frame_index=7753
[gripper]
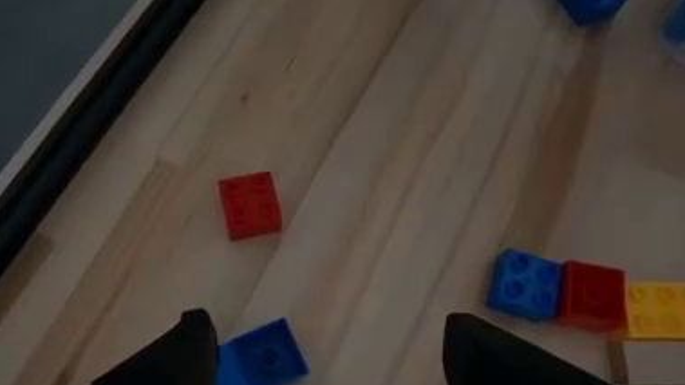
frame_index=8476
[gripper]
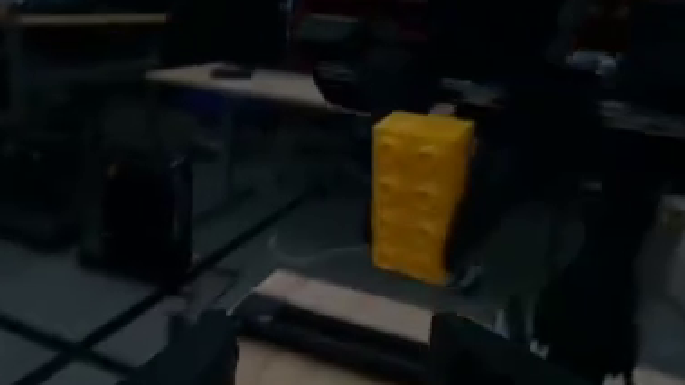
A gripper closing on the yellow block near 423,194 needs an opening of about 1.4 in.
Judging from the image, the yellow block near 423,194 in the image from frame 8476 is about 2.5 in long.
